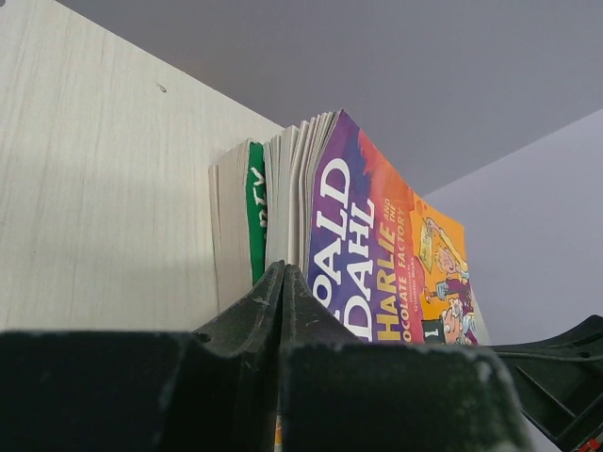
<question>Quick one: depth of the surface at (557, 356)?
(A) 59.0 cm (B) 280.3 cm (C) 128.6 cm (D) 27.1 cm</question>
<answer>(D)</answer>
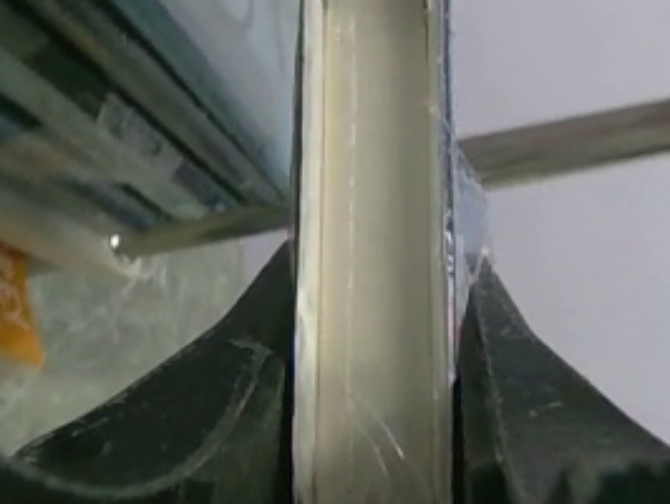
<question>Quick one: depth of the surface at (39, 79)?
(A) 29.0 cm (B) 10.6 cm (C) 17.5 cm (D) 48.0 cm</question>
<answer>(A)</answer>
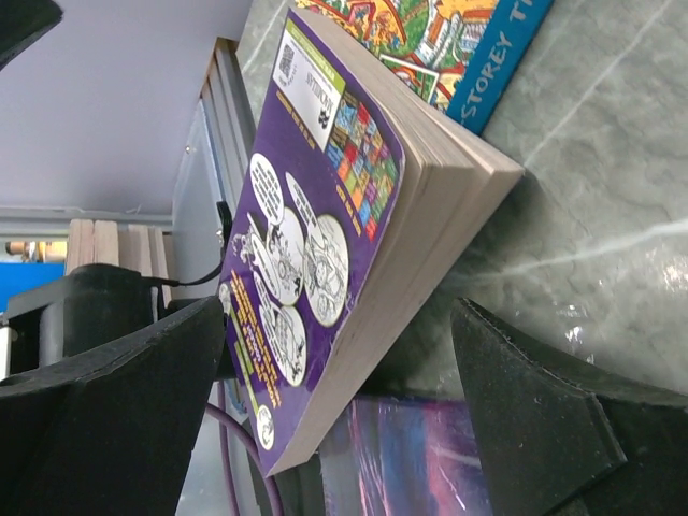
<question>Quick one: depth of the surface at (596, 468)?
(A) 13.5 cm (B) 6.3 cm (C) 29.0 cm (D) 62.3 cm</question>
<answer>(B)</answer>
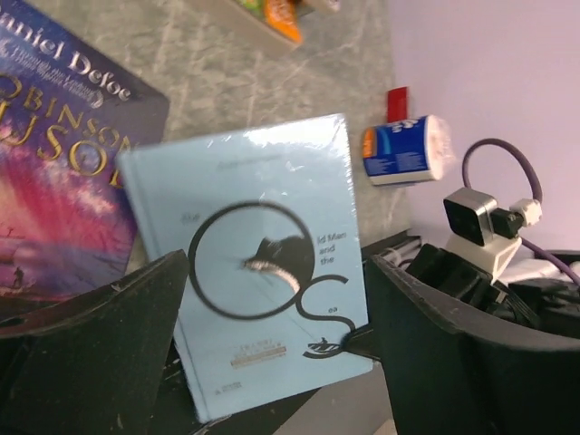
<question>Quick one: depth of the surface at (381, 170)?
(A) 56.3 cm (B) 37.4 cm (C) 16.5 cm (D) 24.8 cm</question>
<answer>(A)</answer>
